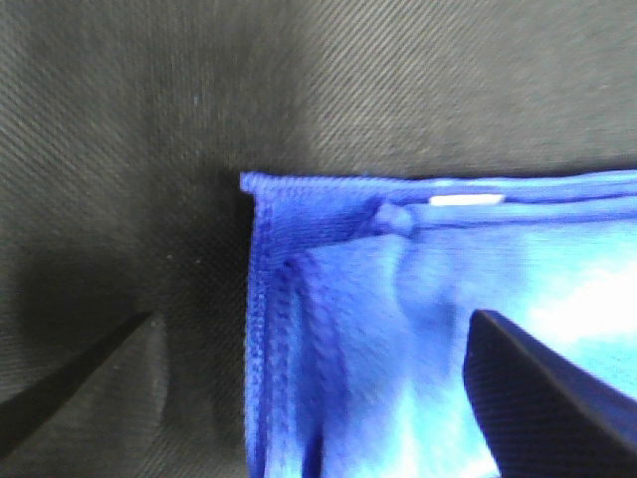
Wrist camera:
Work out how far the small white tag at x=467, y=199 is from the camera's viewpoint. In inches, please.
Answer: Estimated at 5.9 inches.
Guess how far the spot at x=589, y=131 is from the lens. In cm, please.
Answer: The depth is 16.6 centimetres.
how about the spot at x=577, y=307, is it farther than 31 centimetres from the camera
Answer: no
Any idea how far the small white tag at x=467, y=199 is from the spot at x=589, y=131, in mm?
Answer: roughly 53 millimetres
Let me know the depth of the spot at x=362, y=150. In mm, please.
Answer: Close to 141 millimetres.
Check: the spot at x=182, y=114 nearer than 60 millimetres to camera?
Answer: no
